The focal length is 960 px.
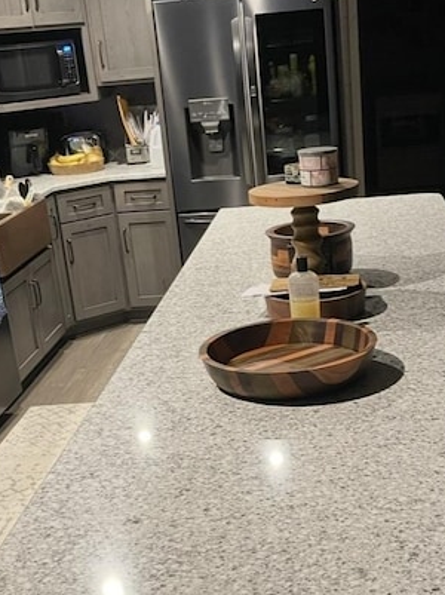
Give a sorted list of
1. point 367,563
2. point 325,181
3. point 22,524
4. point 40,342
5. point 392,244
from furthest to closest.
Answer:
point 40,342 → point 392,244 → point 325,181 → point 22,524 → point 367,563

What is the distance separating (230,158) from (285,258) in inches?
104

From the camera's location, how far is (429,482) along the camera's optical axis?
4.91 feet

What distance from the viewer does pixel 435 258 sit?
2.90m

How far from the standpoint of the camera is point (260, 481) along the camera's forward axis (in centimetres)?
155

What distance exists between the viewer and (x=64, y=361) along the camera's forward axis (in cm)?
526

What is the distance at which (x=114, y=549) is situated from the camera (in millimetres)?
1393

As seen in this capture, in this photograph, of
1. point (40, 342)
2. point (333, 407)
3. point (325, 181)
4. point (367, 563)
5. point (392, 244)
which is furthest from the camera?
point (40, 342)

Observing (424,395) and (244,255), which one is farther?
(244,255)

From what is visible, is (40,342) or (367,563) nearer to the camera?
(367,563)

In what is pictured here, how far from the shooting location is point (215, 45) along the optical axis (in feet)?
16.7

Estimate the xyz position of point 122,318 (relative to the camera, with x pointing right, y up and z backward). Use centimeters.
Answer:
(-60, -13, -583)

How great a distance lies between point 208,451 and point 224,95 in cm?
372

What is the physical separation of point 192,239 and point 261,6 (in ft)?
4.23

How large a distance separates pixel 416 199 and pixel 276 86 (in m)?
1.47

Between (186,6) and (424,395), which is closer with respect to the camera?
(424,395)

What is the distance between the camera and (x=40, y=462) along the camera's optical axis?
3963 millimetres

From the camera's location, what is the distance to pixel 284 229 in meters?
2.88

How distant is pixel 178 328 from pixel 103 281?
3184 millimetres

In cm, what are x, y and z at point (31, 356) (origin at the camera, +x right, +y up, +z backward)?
(-96, -30, -487)

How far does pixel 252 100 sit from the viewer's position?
507cm

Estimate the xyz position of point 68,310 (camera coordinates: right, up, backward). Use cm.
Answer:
(-87, -8, -547)

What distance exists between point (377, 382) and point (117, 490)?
62cm
